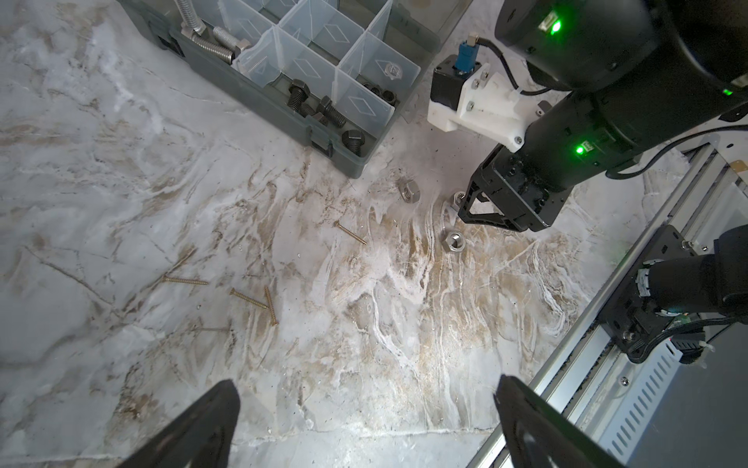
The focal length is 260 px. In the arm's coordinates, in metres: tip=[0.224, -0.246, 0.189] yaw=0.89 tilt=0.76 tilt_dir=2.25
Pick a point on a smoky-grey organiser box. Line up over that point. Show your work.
Smoky-grey organiser box: at (263, 101)
Where the gripper would land: (332, 351)
Error right in the picture ≈ -0.081 m
Error up in the picture ≈ 0.232 m
Picture right, in the arm's axes = (cos(yaw), sin(yaw)) = (cos(0.89), sin(0.89)) = (0.629, 0.777)
Picture up, in the arm's axes = (-sin(yaw), cos(yaw)) = (-0.777, 0.629)
Move = error right * picture right + error up * picture up = -0.081 * (0.629, 0.777) + 0.232 * (-0.777, 0.629) = (-0.231, 0.083) m
Target = tip + move = (0.224, -0.246) + (-0.231, 0.083) = (-0.007, -0.163) m
Distance to move = sqrt((-0.231)^2 + 0.083^2) = 0.245 m
Lined up already (within 0.02 m)? 0.245 >= 0.02, so no
